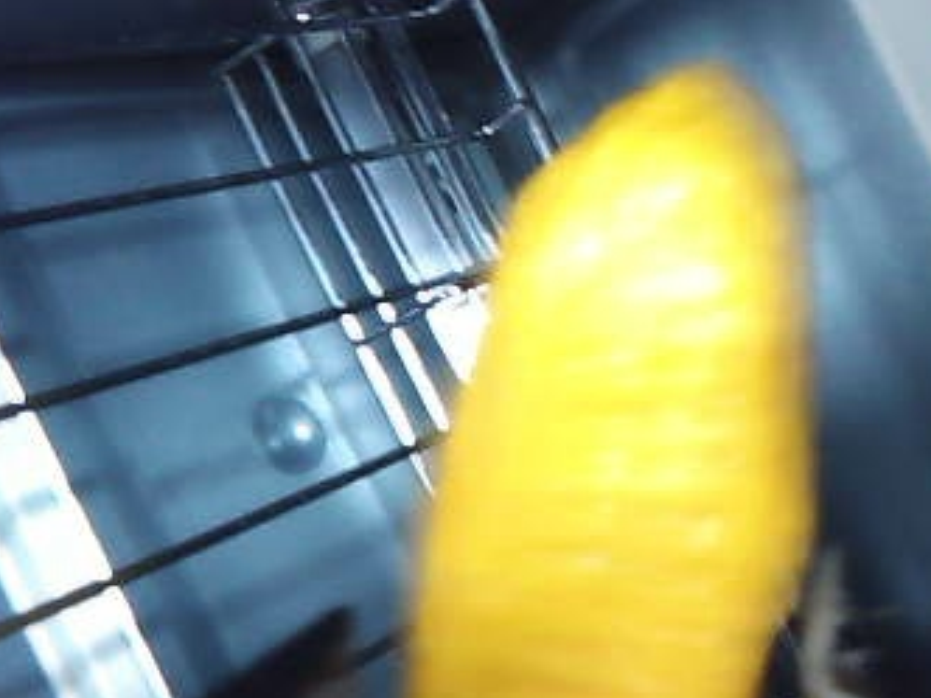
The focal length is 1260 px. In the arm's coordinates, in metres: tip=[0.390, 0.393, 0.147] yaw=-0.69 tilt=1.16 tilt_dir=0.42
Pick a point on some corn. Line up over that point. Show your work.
Corn: at (609, 657)
Going straight down, the gripper lands at: (587, 640)
Offset right in the image ≈ -0.010 m
Offset up in the image ≈ -0.008 m
Image right, in the arm's axes = (cos(yaw), sin(yaw)) = (cos(-0.69), sin(-0.69)) = (0.771, -0.637)
Image up, in the arm's axes = (-sin(yaw), cos(yaw)) = (0.637, 0.771)
Move = offset right × image right + offset up × image up = -0.010 × (0.771, -0.637) + (-0.008) × (0.637, 0.771) = (-0.013, 0.000) m
Goal = tip + move = (0.390, 0.393) + (-0.013, 0.000) = (0.377, 0.393) m
Distance to move = √((-0.013)² + 0.000²) = 0.013 m
Lined up already (within 0.02 m)? 0.013 < 0.02, so yes
